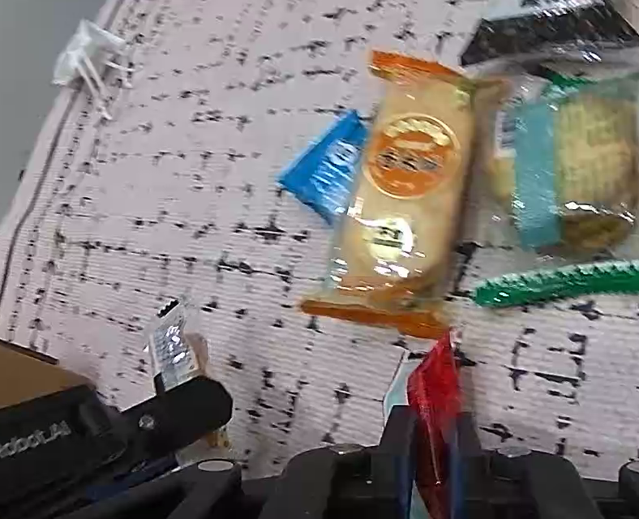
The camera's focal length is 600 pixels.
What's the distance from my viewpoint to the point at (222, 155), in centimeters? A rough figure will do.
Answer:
31 cm
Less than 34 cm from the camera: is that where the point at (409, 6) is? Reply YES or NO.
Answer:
YES
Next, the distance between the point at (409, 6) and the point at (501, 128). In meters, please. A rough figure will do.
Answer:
0.11 m
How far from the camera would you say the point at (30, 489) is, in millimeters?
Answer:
114 mm
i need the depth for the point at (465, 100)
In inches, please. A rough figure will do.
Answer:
8 in
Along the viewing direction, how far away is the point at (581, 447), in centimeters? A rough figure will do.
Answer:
16 cm
